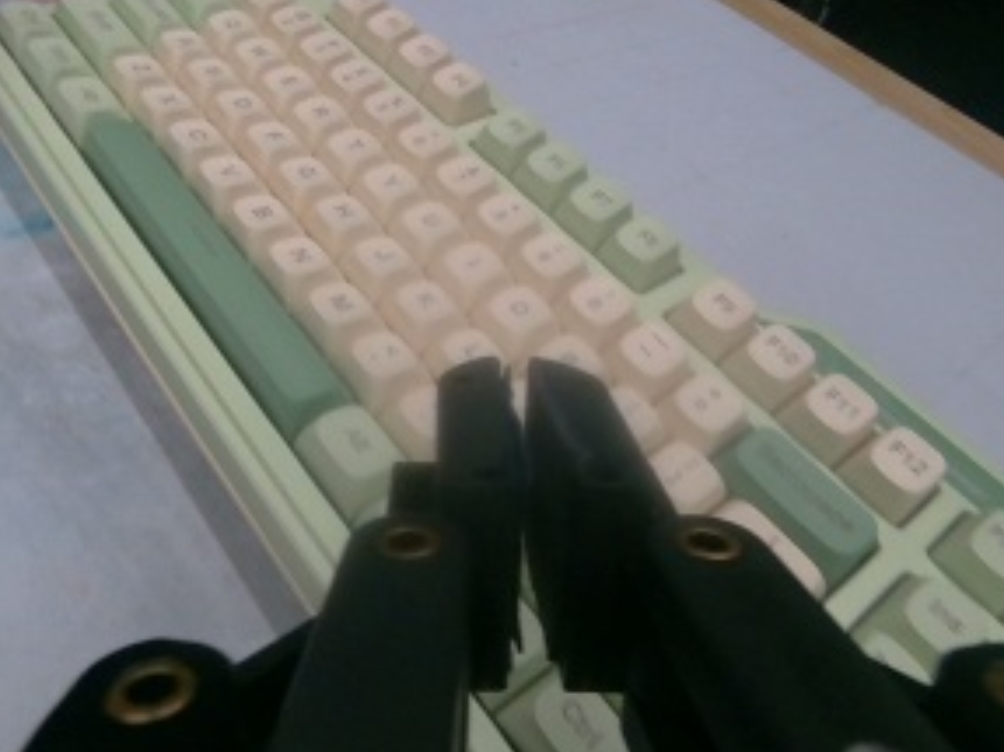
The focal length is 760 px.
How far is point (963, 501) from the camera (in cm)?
18.0
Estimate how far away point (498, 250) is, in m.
0.207
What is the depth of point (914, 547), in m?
0.171
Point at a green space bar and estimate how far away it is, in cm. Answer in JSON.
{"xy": [299, 389], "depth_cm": 16.7}
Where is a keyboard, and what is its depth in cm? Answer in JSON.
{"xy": [344, 229], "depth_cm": 20.0}
